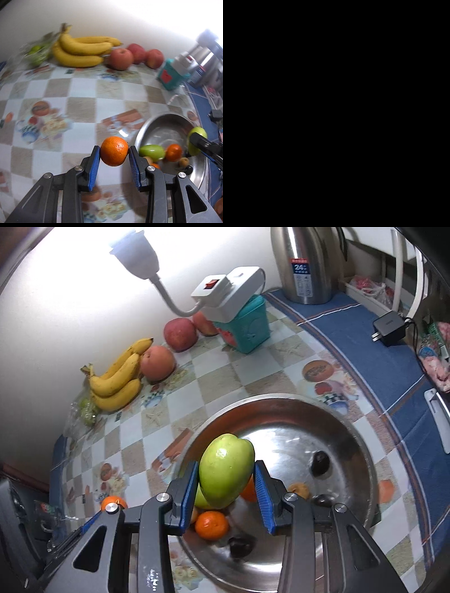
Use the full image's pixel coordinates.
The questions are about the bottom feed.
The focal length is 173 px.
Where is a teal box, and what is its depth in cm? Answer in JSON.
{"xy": [244, 325], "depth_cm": 23.4}
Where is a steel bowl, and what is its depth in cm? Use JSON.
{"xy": [354, 436], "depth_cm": 14.5}
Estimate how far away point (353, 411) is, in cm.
18.2
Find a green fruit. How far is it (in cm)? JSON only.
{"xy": [226, 473], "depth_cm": 10.2}
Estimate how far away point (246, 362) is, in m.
0.279
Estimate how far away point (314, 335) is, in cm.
25.3
